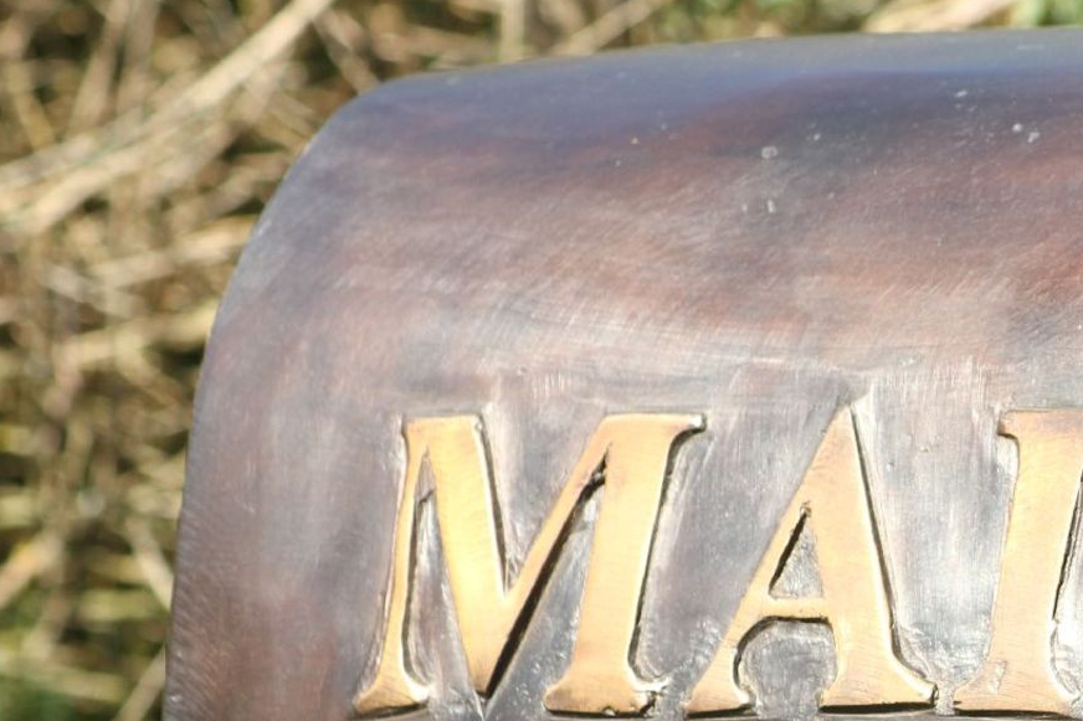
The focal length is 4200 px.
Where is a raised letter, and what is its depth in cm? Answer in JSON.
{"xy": [513, 596], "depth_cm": 101.6}
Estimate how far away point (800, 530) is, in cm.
99.1
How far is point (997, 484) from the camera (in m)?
0.969
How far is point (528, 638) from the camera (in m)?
1.017
